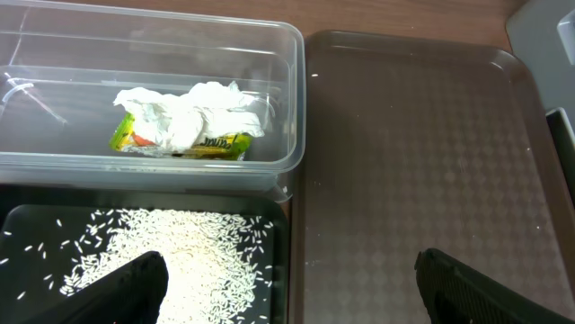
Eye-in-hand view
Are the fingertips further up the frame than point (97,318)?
Yes.
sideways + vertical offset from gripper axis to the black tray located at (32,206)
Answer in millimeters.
Shift 240 mm left and 83 mm down.
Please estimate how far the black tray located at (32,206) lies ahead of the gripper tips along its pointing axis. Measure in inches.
Approximately 6.0 in.
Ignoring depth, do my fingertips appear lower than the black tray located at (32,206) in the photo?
Yes.
